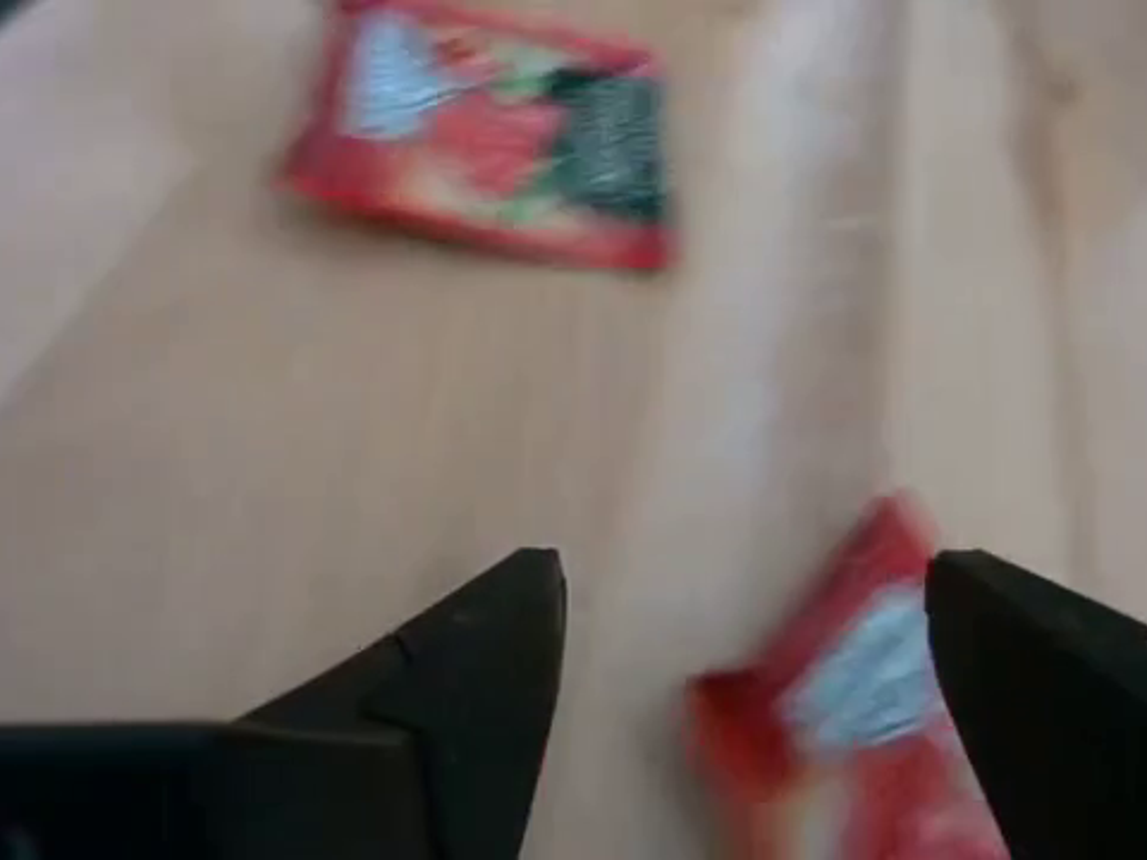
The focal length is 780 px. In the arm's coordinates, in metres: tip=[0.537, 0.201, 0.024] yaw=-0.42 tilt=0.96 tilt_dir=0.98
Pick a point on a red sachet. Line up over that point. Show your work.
Red sachet: at (861, 693)
Spot straight below the gripper: (720, 598)
Error right in the picture ≈ 0.020 m
Error up in the picture ≈ -0.014 m
Picture right, in the arm's axes = (cos(yaw), sin(yaw)) = (cos(-0.42), sin(-0.42)) = (0.913, -0.408)
Picture up, in the arm's axes = (-sin(yaw), cos(yaw)) = (0.408, 0.913)
Move = error right · picture right + error up · picture up = 0.020 · (0.913, -0.408) + (-0.014) · (0.408, 0.913) = (0.013, -0.021) m
Target = tip + move = (0.537, 0.201) + (0.013, -0.021) = (0.550, 0.180) m
Distance to move = √(0.013² + (-0.021)²) = 0.025 m
Lined up before moving (within 0.02 m)? 0.025 ≥ 0.02, so no
